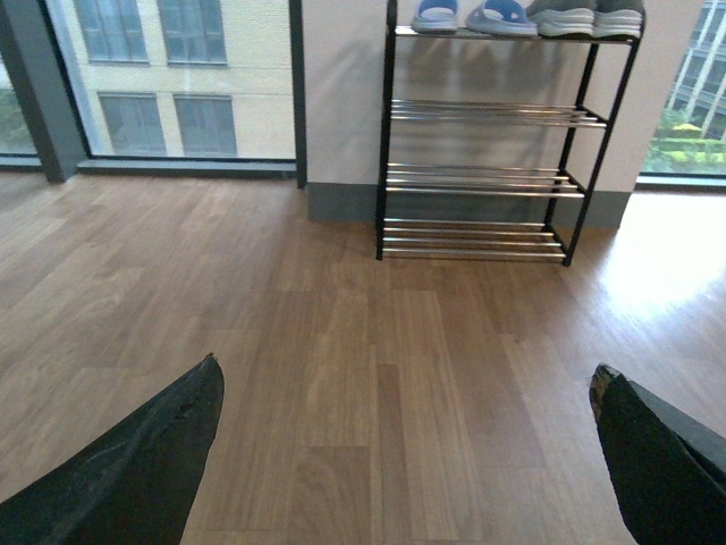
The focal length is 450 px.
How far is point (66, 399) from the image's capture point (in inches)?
29.90

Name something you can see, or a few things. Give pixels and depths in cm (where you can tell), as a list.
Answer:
- grey sneakers [584,17]: 86.5 cm
- shoe rack [475,136]

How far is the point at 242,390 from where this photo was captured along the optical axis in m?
0.776

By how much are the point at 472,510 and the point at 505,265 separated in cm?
67.9

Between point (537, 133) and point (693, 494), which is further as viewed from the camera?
point (537, 133)

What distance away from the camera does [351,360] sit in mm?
837

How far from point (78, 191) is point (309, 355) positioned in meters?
1.316

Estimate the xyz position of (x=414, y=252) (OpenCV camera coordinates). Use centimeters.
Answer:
(13.7, -6.9, 119.1)

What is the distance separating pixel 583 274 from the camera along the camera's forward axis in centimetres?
110.0

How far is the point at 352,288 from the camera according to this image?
105.0cm

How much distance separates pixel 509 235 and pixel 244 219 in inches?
31.47

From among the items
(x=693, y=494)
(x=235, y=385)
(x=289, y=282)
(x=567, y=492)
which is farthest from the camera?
(x=289, y=282)

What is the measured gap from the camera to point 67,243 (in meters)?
1.281

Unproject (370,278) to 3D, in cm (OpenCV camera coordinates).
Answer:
(1.9, 0.0, 109.1)

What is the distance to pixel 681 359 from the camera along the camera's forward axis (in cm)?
83.7

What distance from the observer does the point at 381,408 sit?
0.743 metres

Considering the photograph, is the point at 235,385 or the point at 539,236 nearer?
the point at 235,385
